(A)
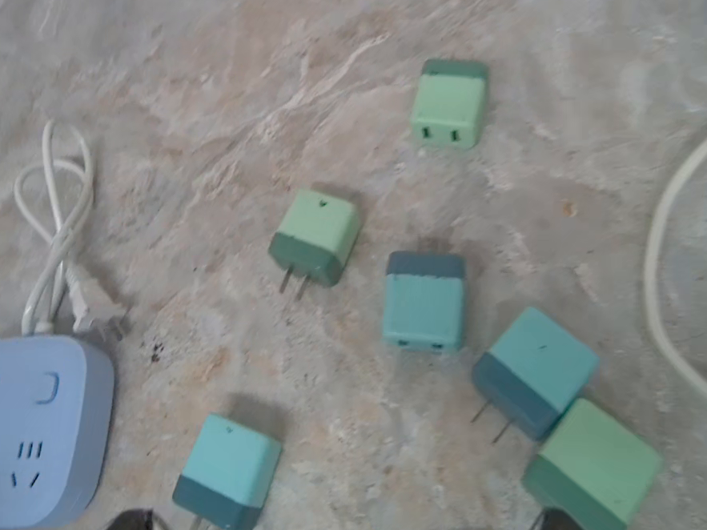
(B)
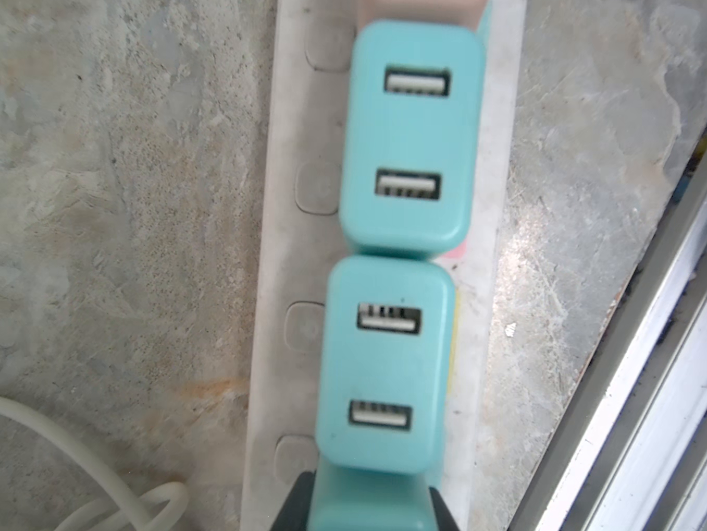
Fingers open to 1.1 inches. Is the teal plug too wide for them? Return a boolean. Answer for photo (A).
true
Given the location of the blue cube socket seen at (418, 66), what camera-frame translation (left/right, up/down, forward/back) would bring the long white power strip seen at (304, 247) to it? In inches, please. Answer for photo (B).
right by 1.1, up by 1.0, back by 1.9
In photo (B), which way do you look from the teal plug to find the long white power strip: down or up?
up
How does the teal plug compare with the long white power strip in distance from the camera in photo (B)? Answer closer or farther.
closer
